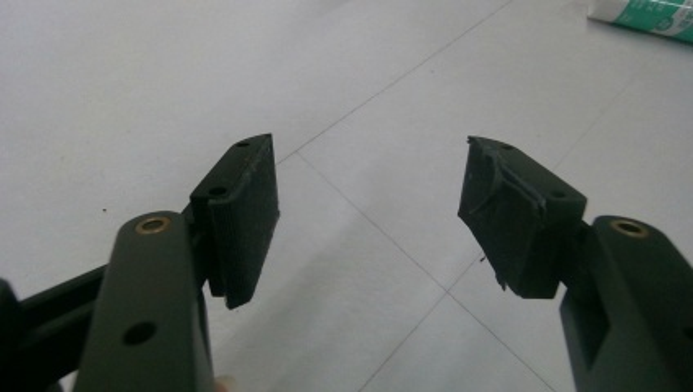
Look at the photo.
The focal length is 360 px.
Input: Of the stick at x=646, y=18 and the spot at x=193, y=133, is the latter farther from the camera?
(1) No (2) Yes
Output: 1
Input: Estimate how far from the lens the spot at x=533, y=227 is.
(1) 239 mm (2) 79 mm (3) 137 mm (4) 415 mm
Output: 2
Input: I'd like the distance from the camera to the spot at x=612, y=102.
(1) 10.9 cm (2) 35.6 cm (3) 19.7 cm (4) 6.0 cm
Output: 3
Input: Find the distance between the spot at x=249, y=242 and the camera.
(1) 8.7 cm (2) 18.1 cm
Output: 1
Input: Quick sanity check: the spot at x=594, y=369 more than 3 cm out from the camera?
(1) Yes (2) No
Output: 1
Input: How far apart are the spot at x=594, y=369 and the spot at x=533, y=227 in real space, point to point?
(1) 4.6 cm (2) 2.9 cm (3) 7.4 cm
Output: 2
